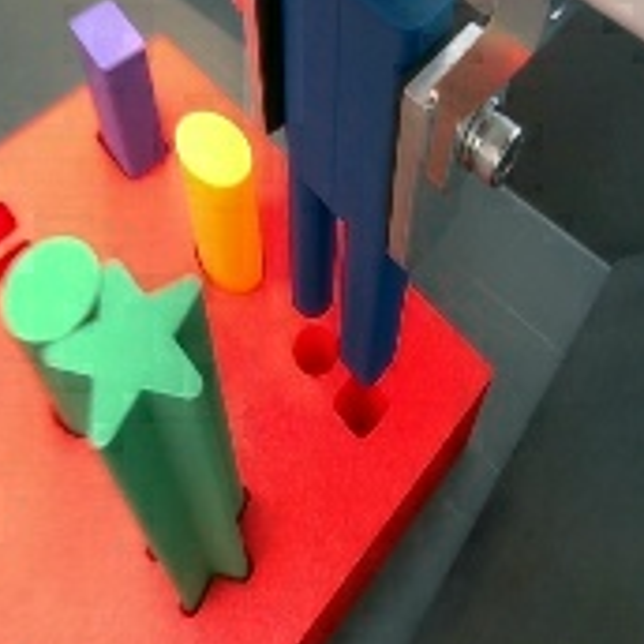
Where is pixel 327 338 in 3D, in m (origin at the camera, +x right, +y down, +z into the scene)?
(0.002, 0.005, 0.246)

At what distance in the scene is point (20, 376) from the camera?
0.770 feet

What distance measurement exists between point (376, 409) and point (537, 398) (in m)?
0.095

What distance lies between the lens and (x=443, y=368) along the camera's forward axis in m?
0.238

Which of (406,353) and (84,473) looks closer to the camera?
(84,473)

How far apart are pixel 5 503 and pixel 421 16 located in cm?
19.4

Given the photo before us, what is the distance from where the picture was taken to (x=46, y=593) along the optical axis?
0.202 m

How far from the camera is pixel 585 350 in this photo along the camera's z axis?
28.4 cm

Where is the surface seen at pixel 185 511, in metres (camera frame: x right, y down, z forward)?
(-0.037, 0.038, 0.161)

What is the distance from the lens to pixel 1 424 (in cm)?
22.6

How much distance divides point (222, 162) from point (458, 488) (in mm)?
152

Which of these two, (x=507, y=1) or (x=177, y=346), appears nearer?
(x=507, y=1)

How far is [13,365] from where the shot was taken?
0.237 meters

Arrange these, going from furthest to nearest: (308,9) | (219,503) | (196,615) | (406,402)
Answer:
(406,402) > (196,615) > (219,503) > (308,9)

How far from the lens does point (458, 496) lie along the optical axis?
0.268 metres

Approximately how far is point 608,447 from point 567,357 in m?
0.063

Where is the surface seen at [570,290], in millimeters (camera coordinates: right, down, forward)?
(134, -13, 314)

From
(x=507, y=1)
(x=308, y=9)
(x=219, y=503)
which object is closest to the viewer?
(x=507, y=1)

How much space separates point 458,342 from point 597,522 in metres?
0.071

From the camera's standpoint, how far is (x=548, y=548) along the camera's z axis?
22.2 cm

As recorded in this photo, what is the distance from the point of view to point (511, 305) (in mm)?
310

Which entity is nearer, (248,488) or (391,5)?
(391,5)

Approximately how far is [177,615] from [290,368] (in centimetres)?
7.9
